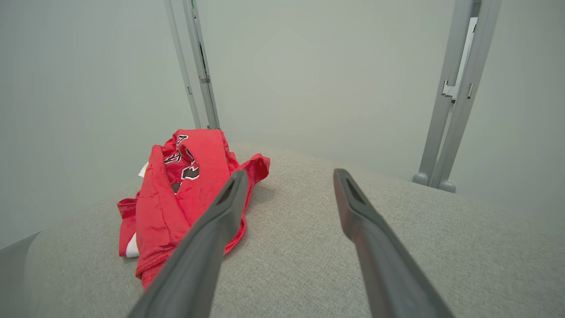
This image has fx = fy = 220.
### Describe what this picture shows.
Two dark gripper fingers reach over a speckled light surface where a crumpled red garment with black and white markings lies on the left, with pale panels and metal posts behind.

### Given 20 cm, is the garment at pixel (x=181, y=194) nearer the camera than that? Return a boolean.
false

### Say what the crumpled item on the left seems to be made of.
It seems to be made of fabric.

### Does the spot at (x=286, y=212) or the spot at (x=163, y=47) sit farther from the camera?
spot at (x=163, y=47)

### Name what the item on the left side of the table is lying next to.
The left gripper finger

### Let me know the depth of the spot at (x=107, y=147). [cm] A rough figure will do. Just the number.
85

